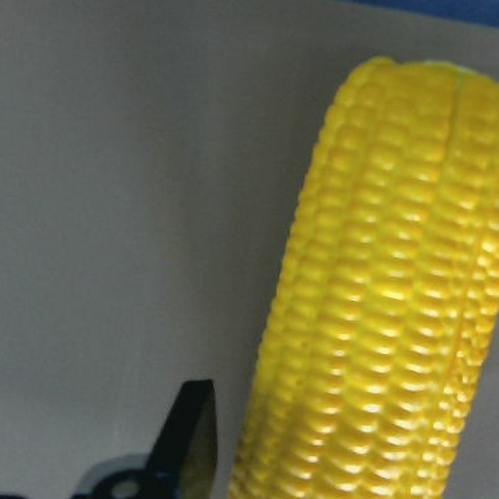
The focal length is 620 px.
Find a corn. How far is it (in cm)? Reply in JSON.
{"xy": [415, 203], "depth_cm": 12.4}
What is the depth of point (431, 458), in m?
0.127
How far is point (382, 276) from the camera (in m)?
0.124
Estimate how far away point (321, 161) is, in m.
0.137
